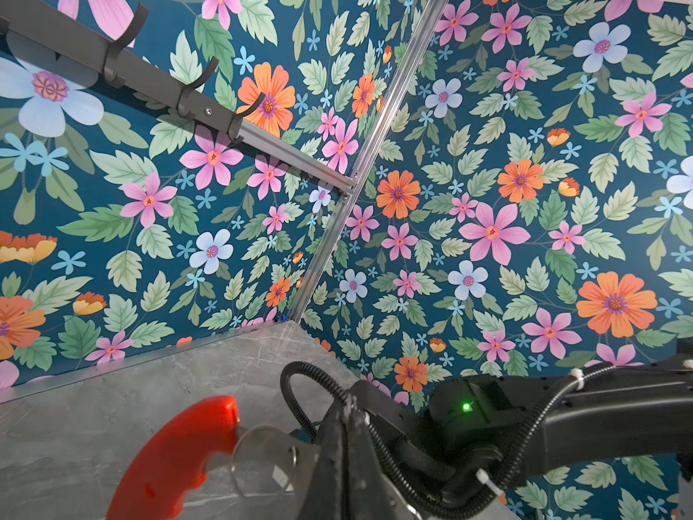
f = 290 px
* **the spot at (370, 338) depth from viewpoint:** 81 centimeters
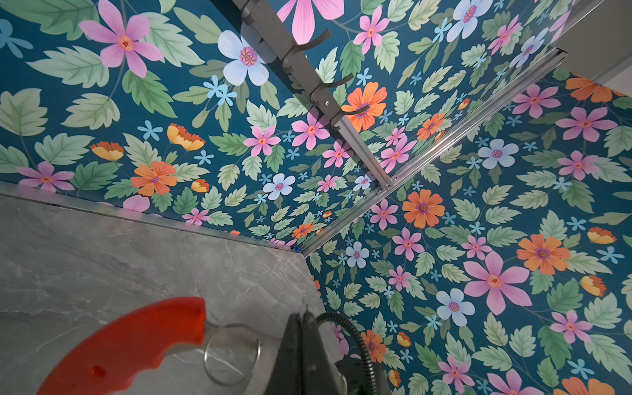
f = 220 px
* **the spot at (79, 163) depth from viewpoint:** 35 centimeters
